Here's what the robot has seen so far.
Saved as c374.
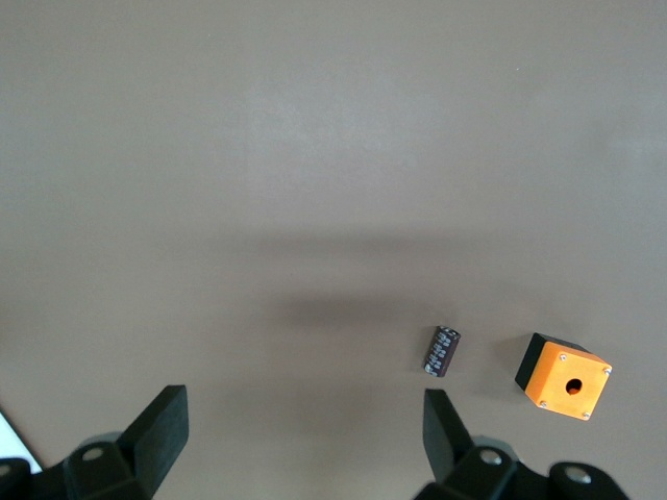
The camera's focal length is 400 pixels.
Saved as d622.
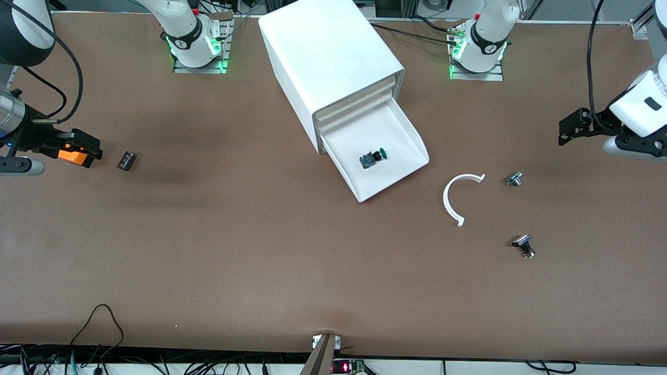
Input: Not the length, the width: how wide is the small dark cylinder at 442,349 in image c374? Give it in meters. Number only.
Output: 0.032
